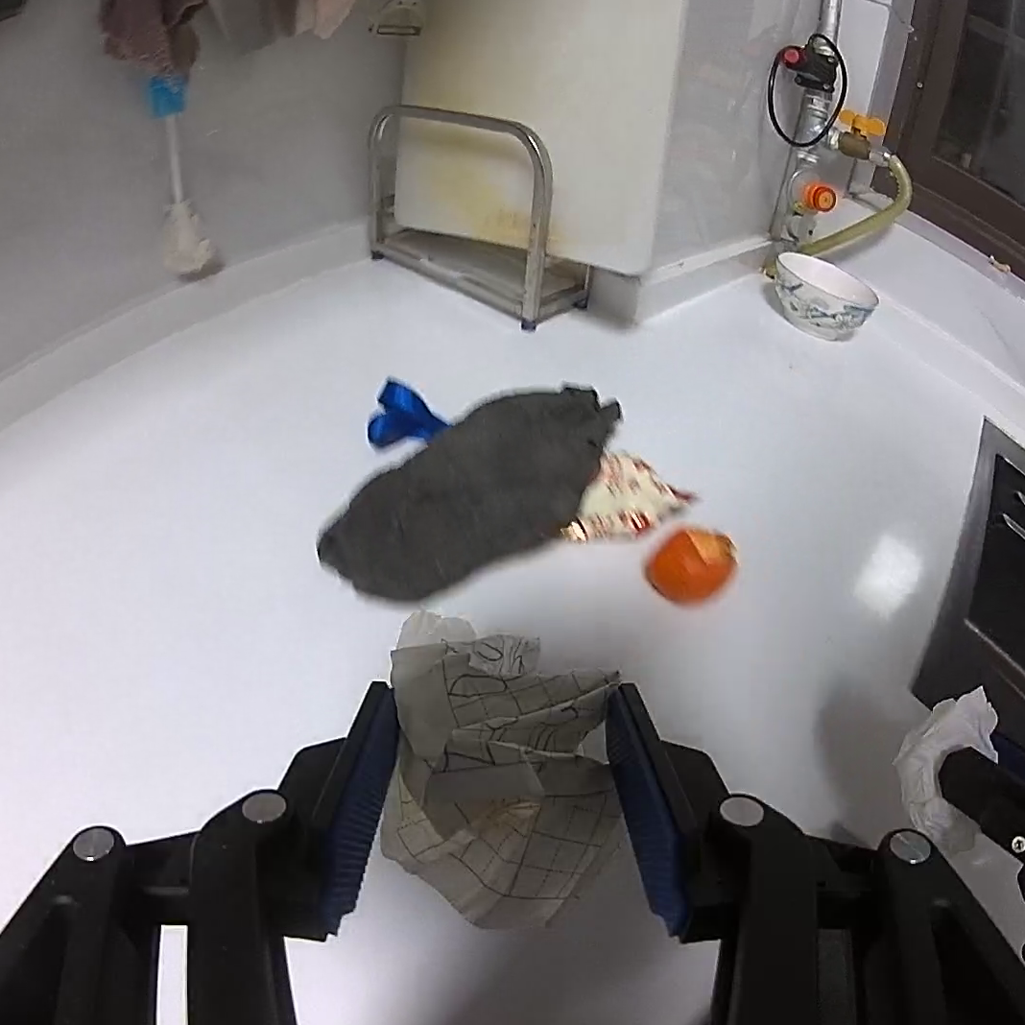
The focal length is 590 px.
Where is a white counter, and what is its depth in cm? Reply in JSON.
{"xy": [53, 579], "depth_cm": 26.7}
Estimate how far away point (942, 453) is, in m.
0.42
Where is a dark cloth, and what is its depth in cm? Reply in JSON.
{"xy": [475, 497], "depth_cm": 28.2}
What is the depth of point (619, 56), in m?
0.29
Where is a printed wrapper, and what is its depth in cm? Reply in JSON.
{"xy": [629, 507], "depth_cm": 30.6}
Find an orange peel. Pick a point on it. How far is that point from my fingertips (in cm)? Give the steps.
Where the fingertips would meet: pixel (502, 702), depth: about 13.1 cm
Orange peel: pixel (691, 564), depth: about 27.2 cm
Forward = object depth - fingertip depth = 27.2 - 13.1 = 14.1 cm
Right of the fingertips: about 9.0 cm
Down from the fingertips: about -2.7 cm
Straight-line distance = sqrt(forward^2 + right^2 + down^2) = sqrt(14.1^2 + 9.0^2 + (-2.7)^2) = 16.9 cm
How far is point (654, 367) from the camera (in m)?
0.44
